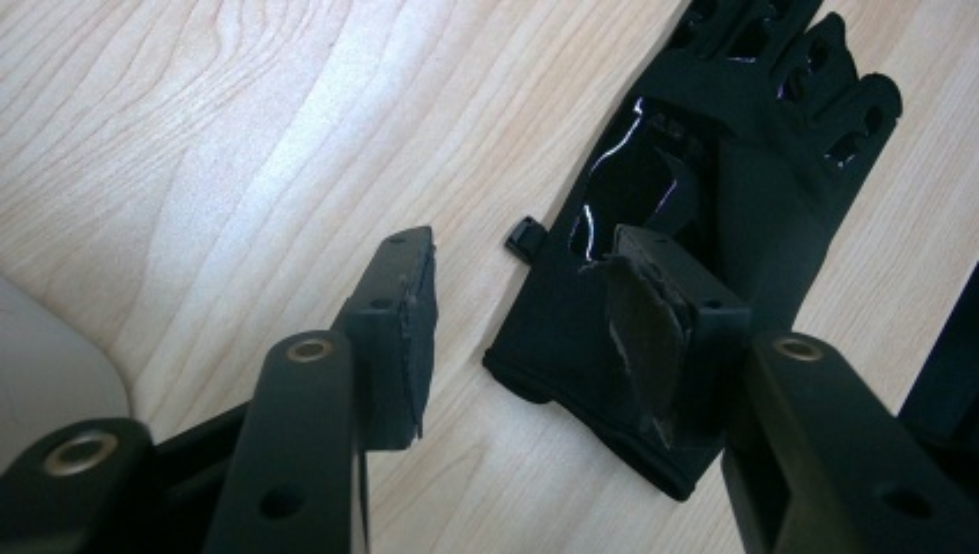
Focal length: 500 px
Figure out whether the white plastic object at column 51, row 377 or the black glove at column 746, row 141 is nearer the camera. the white plastic object
